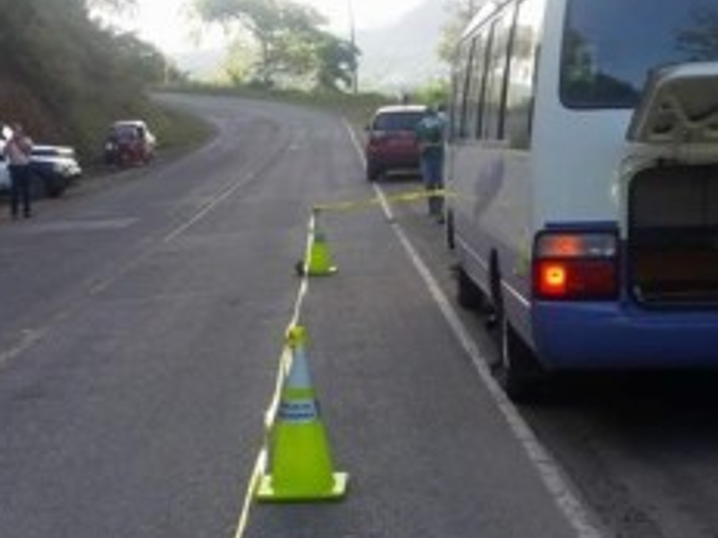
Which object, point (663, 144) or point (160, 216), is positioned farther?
point (160, 216)

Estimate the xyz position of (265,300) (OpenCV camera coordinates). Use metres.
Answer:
(-0.86, 0.28, 15.56)

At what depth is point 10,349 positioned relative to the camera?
12853mm

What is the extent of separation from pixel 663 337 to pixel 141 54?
67.9 metres

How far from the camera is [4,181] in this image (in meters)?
37.3

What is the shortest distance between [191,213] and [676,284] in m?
21.8

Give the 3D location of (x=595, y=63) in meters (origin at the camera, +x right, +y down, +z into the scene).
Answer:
(1.19, -1.04, 8.57)

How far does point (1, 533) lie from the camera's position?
7.19m

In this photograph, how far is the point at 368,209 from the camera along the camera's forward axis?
28869 mm

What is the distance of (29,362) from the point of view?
12.2 m

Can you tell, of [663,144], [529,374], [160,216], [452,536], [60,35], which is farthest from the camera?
[60,35]

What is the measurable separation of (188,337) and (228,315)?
4.38ft

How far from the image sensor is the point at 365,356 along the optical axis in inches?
473

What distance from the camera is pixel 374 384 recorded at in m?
10.8

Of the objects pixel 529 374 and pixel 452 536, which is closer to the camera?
pixel 452 536

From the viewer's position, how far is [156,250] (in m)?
21.9

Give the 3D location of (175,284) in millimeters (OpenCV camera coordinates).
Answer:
(-1869, 158, 17290)

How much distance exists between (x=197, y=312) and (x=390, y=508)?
7.49m

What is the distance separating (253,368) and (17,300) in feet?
18.4

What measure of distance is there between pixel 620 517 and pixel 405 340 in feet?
18.2

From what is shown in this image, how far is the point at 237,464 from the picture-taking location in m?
8.42

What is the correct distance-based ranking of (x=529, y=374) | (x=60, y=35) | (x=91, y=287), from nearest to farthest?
(x=529, y=374), (x=91, y=287), (x=60, y=35)

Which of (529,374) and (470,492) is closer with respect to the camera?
(470,492)
